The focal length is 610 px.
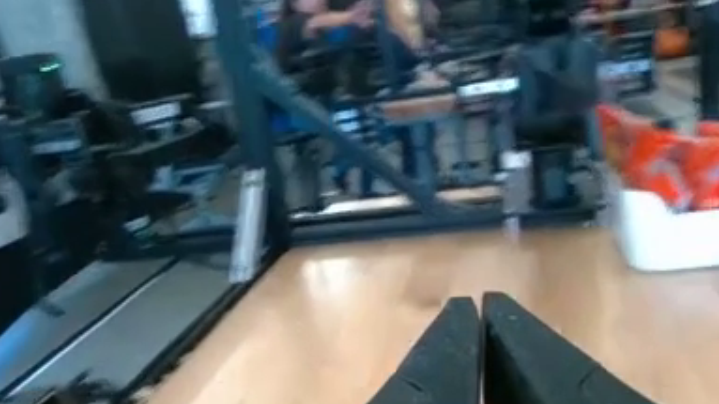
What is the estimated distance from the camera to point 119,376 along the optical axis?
537 mm

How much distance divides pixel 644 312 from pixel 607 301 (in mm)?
37

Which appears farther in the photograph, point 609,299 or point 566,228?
point 566,228

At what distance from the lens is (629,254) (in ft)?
1.85

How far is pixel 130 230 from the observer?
87.3cm

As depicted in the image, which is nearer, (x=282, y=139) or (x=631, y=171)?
(x=631, y=171)

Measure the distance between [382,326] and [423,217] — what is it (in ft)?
0.81

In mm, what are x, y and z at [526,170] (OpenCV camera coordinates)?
(202, -38, 727)

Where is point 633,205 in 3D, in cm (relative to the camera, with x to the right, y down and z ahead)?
(24.8, 0.3, 53.5)

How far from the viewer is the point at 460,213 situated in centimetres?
75.5

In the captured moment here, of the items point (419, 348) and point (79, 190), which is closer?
point (419, 348)

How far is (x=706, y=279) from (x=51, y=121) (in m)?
0.73

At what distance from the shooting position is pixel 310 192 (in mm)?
861

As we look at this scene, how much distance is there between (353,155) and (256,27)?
0.19 metres

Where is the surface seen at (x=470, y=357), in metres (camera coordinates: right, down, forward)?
(0.014, 0.020, 0.077)

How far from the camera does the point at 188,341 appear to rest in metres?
0.59

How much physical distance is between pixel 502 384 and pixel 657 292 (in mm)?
492

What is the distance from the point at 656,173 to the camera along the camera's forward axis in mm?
522

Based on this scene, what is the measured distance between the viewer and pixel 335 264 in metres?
0.73

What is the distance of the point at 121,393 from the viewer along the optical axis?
1.680 feet

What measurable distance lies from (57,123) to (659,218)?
2.214ft

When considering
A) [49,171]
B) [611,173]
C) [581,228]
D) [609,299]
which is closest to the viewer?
[609,299]

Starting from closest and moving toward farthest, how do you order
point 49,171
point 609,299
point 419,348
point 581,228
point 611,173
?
point 419,348
point 609,299
point 611,173
point 581,228
point 49,171
